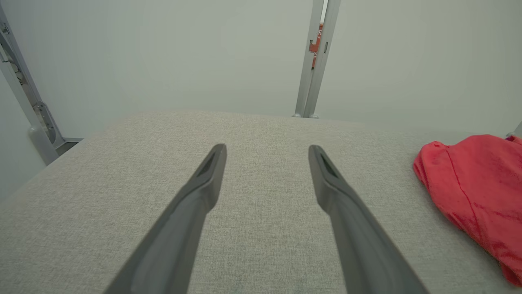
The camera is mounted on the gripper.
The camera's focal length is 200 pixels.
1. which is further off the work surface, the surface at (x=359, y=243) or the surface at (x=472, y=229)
The surface at (x=359, y=243) is higher.
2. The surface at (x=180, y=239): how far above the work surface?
It's 13.2 centimetres up.
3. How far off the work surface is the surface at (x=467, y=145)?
Its height is 5.1 centimetres.
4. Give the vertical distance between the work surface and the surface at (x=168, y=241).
It's 13.4 centimetres up.
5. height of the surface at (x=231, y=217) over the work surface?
It's 0.0 centimetres up.
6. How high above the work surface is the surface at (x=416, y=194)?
Its height is 0.0 centimetres.
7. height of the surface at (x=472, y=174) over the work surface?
It's 3.8 centimetres up.
